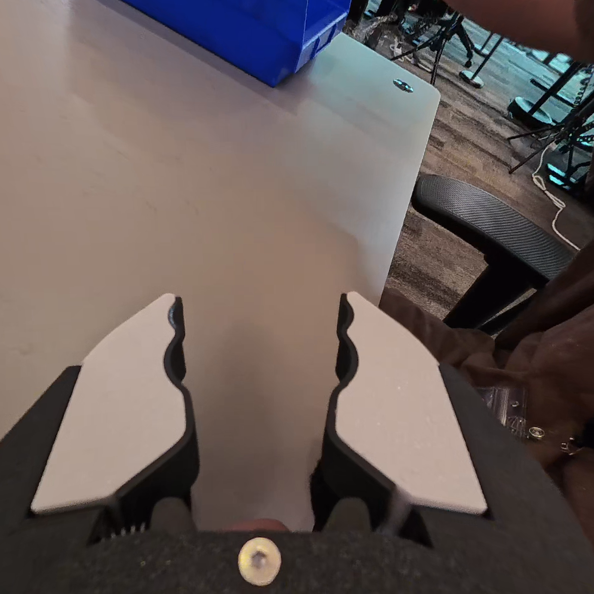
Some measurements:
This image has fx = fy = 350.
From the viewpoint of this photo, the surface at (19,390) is 15 cm away.
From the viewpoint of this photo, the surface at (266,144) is 35 cm away.
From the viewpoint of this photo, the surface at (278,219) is 29 cm away.
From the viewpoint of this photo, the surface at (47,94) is 27 cm away.
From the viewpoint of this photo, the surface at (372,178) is 39 cm away.
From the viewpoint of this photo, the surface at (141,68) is 34 cm away.
